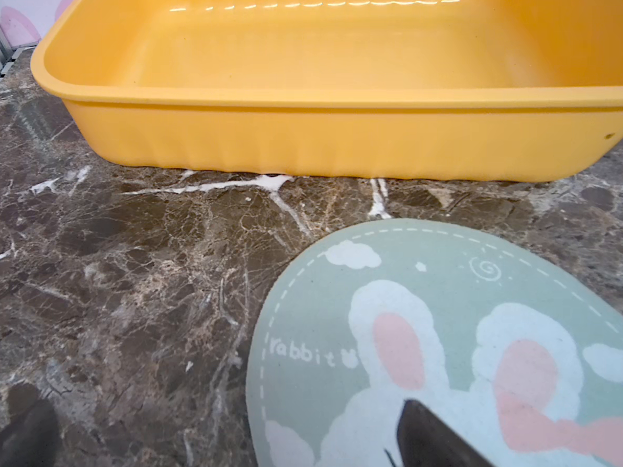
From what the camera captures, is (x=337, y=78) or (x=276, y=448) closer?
(x=276, y=448)

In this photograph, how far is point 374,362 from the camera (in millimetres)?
176

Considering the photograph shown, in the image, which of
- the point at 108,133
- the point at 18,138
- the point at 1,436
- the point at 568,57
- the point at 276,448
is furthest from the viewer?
the point at 568,57

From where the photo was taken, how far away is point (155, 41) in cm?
30.7

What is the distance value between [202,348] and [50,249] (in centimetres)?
11.4

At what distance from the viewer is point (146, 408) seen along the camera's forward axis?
0.489 ft

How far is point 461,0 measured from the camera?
13.18 inches

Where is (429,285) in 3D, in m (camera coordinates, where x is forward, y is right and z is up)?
(0.202, 0.057, -0.025)

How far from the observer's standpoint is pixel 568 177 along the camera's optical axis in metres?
0.257

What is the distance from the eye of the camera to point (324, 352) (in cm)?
17.5

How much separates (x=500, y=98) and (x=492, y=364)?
0.110 metres

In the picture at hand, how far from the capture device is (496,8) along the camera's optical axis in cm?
34.0

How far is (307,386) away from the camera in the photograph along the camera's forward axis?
16.6cm

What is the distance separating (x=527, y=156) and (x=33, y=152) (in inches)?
12.64

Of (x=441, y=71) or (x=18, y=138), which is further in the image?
(x=441, y=71)

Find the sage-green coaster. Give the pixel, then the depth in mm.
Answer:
[495, 340], 191 mm

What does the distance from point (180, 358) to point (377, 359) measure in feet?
0.305

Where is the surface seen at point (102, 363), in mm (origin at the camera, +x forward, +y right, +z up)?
(156, -102, -60)
